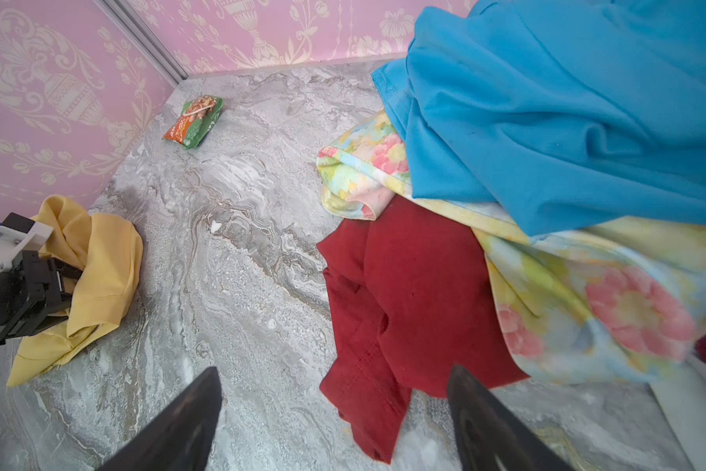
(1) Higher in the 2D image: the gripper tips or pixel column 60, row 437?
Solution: The gripper tips
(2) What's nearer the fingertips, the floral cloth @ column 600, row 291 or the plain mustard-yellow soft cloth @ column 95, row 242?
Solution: The floral cloth
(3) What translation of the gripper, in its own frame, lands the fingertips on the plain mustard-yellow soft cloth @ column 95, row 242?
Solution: Left: 32.9 cm, down: 9.5 cm and forward: 26.5 cm
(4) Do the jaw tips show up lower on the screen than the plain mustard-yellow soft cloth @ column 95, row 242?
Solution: Yes
